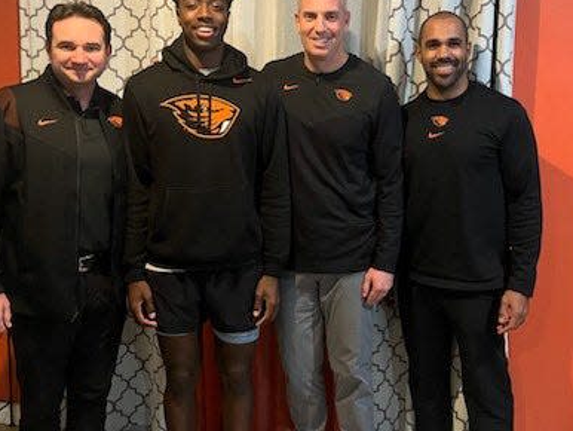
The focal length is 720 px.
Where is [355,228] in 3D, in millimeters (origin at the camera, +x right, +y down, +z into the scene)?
(205, 36, 2134)

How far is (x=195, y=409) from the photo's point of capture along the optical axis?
2.20m

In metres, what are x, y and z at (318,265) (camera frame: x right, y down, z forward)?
(0.10, 0.15, 2.16)

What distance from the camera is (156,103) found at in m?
1.99

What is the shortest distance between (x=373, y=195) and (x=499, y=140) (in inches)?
15.7

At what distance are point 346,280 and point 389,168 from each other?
0.36 m

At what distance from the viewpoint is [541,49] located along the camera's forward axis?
7.47ft

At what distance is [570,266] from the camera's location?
2380mm

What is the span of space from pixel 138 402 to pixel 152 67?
135 centimetres

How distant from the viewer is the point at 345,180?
6.92ft

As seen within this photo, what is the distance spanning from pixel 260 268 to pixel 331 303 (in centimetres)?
26

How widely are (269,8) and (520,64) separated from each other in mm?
854

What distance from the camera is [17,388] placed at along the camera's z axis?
9.63 feet

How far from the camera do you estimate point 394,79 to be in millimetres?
2300

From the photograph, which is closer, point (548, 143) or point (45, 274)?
point (45, 274)

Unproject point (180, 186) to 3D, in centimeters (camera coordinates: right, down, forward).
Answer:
(-29, -8, 198)

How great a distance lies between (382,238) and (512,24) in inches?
30.7

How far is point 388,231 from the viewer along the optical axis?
2136mm

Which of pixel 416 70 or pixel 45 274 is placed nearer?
pixel 45 274

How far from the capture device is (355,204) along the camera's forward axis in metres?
2.12
